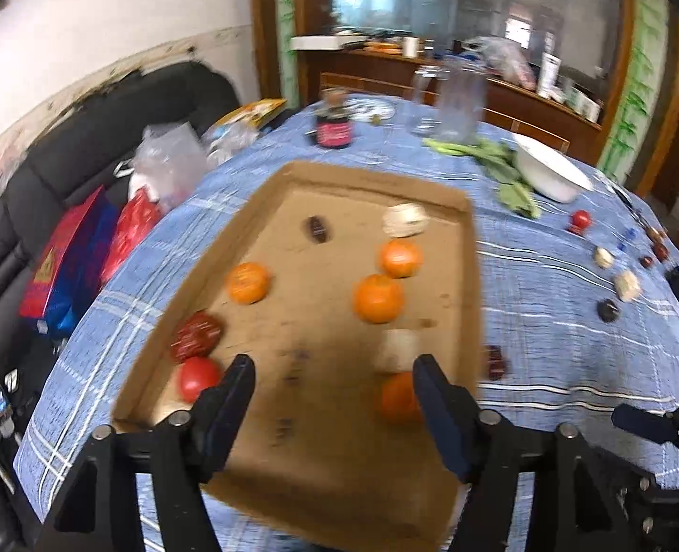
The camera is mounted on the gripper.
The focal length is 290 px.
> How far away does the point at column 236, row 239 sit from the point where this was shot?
Around 0.245 meters.
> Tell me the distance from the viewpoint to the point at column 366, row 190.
Roughly 0.302 meters.
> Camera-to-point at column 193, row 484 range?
I'd say 0.050 meters.
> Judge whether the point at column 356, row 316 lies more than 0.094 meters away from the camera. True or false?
True
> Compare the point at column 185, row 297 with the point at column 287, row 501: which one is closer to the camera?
The point at column 287, row 501, it seems.
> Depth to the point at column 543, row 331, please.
Maybe 0.206 meters.
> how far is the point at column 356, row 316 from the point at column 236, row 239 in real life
approx 0.125 meters
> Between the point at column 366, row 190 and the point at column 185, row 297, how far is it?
Estimated: 0.210 meters.
